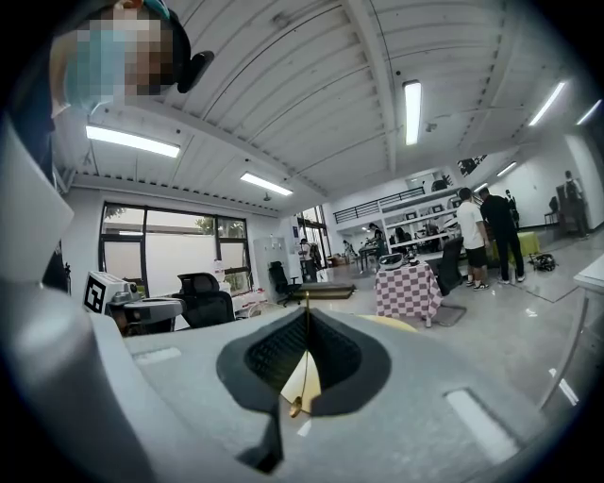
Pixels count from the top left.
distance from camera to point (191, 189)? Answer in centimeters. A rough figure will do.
About 262 centimeters.
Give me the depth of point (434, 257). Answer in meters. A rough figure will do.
About 2.17 meters.
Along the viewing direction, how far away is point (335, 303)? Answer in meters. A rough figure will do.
About 3.00 meters.
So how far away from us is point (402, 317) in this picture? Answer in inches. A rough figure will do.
About 56 inches.
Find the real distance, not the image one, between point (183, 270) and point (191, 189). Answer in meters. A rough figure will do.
About 1.88 meters.
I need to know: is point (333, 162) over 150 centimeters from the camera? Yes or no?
Yes.
